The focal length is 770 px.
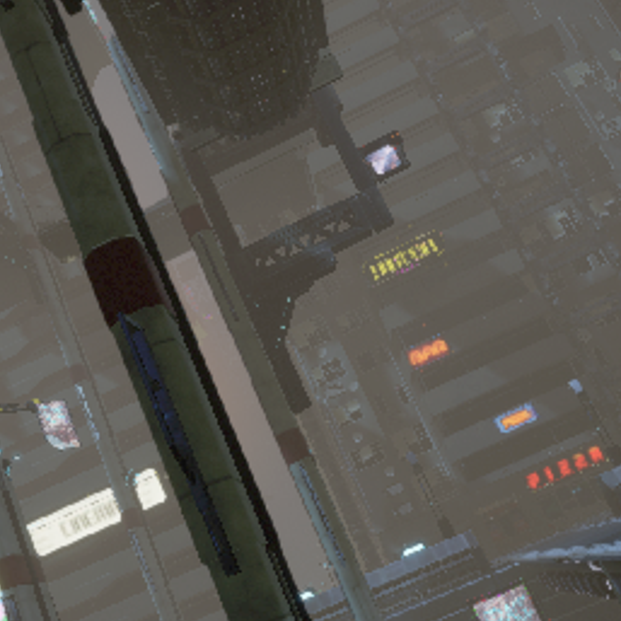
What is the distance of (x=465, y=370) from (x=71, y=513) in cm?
2697

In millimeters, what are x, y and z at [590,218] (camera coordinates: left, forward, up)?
(-17131, 50949, 5260)

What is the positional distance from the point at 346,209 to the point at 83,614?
115 ft

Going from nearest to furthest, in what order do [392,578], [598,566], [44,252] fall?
1. [598,566]
2. [392,578]
3. [44,252]

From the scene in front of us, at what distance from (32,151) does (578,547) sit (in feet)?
165

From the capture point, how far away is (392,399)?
167ft

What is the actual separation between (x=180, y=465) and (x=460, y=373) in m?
40.7

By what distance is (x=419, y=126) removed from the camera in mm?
53761

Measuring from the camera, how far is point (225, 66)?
2242 centimetres

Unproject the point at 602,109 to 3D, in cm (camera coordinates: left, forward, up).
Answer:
(-1909, 5559, 1279)

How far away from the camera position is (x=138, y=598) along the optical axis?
47328 mm

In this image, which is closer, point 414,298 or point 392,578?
point 392,578

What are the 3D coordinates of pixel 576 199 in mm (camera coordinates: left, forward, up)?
(-16480, 51830, 6556)

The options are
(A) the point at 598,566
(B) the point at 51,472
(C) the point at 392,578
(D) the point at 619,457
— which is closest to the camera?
(A) the point at 598,566

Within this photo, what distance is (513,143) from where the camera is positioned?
5352cm

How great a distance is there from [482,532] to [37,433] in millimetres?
30443

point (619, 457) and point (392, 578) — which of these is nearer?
point (392, 578)

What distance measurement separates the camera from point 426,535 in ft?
157

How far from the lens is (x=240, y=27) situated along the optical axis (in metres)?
21.3

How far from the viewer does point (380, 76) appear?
54955 millimetres

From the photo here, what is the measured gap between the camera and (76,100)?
455 inches

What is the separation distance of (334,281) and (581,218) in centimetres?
1636

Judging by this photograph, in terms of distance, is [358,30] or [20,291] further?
[358,30]
